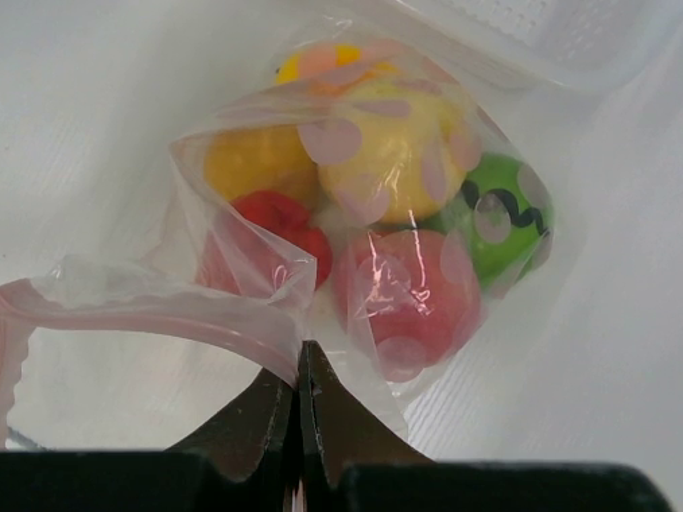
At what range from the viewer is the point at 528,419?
0.361m

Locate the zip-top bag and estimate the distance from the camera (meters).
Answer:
[325, 221], 0.271 meters

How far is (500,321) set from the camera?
365 mm

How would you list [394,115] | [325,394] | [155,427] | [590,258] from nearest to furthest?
[325,394]
[394,115]
[155,427]
[590,258]

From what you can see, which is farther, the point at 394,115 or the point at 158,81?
the point at 158,81

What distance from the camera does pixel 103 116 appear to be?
363 mm

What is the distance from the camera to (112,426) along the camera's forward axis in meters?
0.347

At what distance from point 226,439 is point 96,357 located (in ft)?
1.029

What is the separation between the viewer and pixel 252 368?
1.163 ft

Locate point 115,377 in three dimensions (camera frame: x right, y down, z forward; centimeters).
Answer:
(-15.5, 8.4, 35.0)

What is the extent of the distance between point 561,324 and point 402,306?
156 mm

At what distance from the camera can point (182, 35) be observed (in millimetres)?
371

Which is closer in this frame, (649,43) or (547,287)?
(649,43)

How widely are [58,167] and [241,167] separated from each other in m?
0.165

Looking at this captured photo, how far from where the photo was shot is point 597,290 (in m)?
0.370

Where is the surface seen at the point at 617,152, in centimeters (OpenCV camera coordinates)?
(19.1, -7.1, 37.9)

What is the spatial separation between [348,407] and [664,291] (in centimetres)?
35.4

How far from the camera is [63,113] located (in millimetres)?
362
